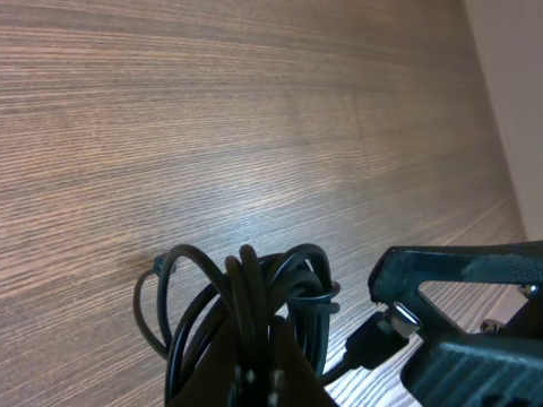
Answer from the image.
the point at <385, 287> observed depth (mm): 116
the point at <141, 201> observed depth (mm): 247
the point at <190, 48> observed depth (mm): 293
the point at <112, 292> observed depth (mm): 225
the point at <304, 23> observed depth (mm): 395
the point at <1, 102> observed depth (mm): 203
